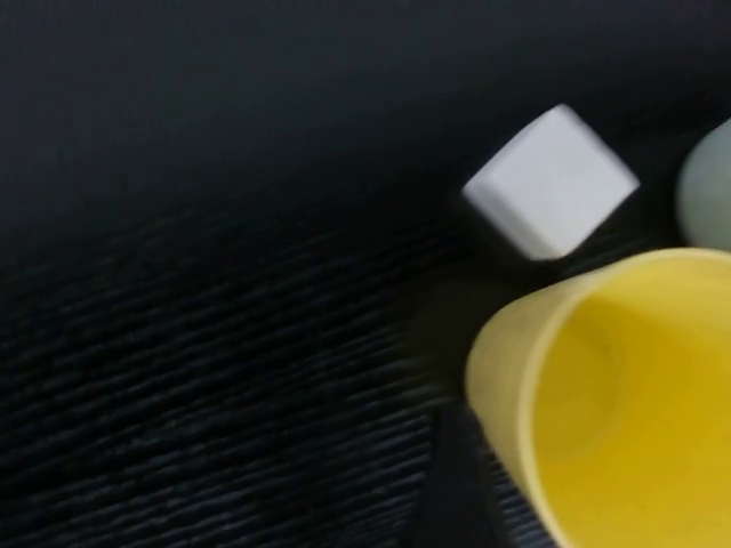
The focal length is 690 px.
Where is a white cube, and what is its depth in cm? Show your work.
Location: (552, 185)
Opposite edges: (508, 144), (594, 230)
Size in the image = √((594 - 508)² + (230 - 144)²) = 122 px
Physical size ≈ 4.0 cm
Depth = focal length × physical size / size in the image = 690 × 4.0 / 122 = 22.6 cm
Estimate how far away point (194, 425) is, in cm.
23.7
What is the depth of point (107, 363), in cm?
23.6
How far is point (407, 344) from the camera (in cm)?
24.8
